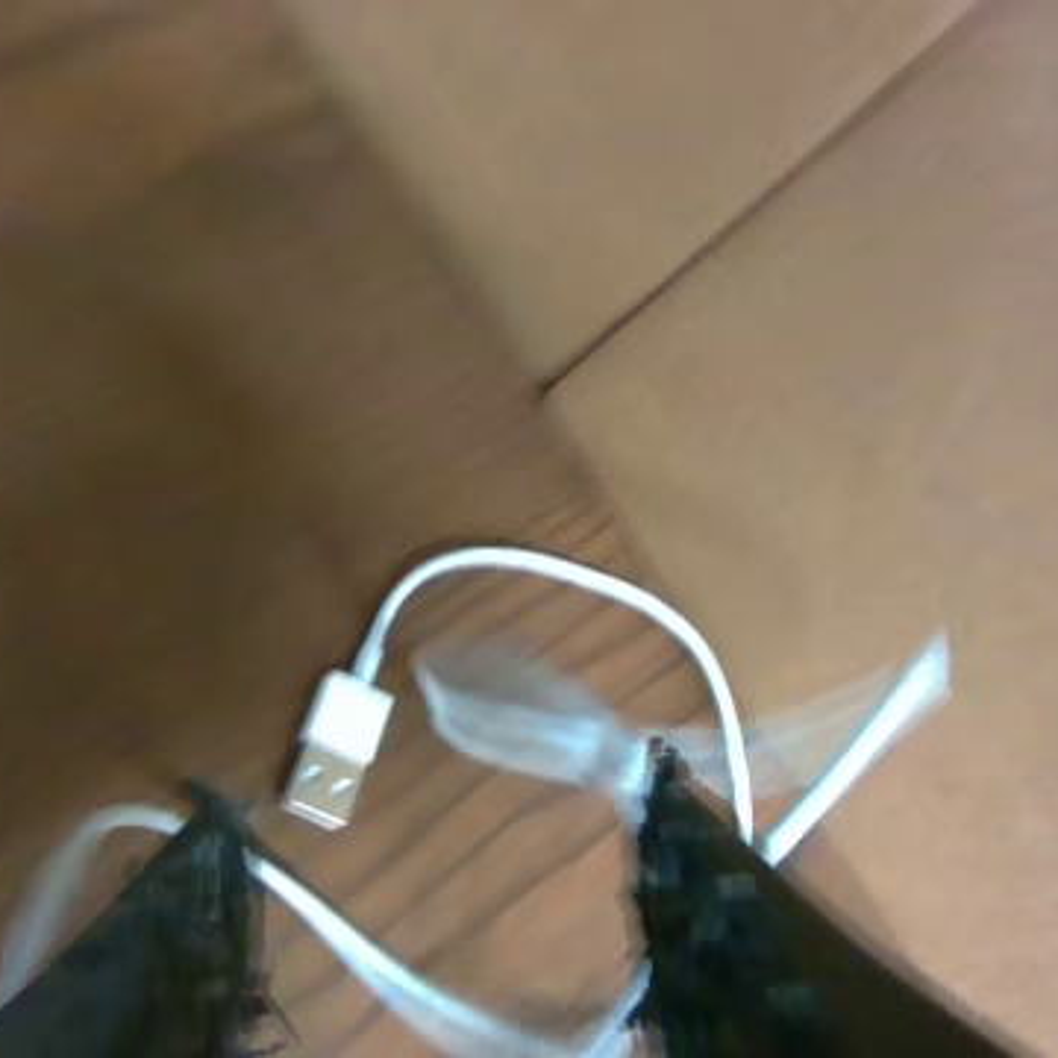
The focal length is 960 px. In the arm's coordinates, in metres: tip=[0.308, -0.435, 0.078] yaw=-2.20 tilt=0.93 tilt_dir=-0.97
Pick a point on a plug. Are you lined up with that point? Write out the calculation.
Plug: at (351, 706)
Going straight down, the gripper lands at: (228, 906)
Error right in the image ≈ 0.019 m
Error up in the image ≈ 0.035 m
Image right, in the arm's axes = (cos(yaw), sin(yaw)) = (cos(-2.20), sin(-2.20)) = (-0.589, -0.808)
Image up, in the arm's axes = (-sin(yaw), cos(yaw)) = (0.808, -0.589)
Move = error right × image right + error up × image up = 0.019 × (-0.589, -0.808) + 0.035 × (0.808, -0.589) = (0.017, -0.036) m
Goal = tip + move = (0.308, -0.435) + (0.017, -0.036) = (0.325, -0.471) m
Length of the move = √(0.017² + (-0.036)²) = 0.040 m
Lined up (within 0.02 m)? 0.040 ≥ 0.02, so no
